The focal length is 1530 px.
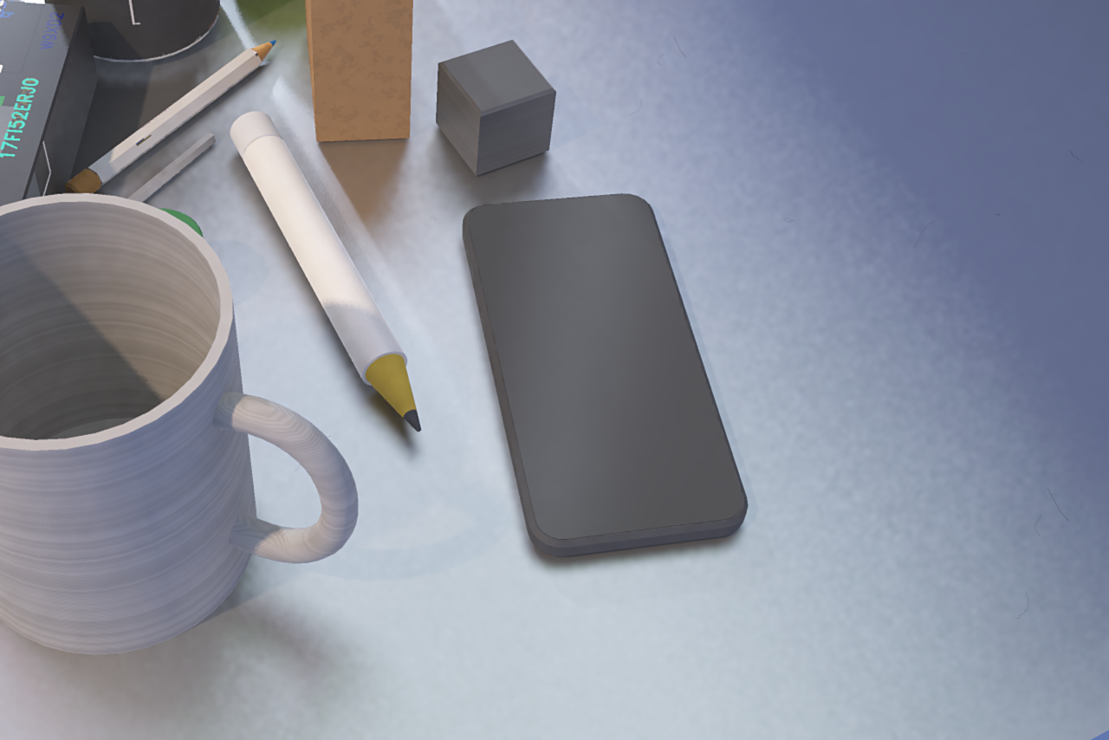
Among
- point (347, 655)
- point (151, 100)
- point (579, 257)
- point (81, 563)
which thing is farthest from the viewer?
point (151, 100)

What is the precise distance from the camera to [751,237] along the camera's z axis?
559mm

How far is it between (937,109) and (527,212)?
183mm

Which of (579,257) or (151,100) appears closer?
(579,257)

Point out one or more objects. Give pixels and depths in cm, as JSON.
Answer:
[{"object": "phone", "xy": [599, 377], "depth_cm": 50.2}, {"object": "marker", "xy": [326, 262], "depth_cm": 51.2}]

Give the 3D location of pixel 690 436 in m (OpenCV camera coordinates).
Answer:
(0.044, 0.021, 0.491)

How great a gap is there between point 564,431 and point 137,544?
14.6 cm

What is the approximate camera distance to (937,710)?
1.468ft

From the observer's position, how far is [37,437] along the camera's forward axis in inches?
18.45

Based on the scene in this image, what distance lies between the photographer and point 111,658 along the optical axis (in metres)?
0.434

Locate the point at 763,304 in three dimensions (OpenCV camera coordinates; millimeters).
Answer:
(74, -23, 540)

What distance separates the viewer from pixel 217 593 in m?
0.441

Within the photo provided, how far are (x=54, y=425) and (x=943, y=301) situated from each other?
1.007ft

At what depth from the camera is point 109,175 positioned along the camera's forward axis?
54.3cm

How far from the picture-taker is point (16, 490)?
0.369 metres

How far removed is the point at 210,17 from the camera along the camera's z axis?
59.3 cm

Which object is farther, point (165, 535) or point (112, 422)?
point (112, 422)

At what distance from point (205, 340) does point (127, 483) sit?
6.7 cm
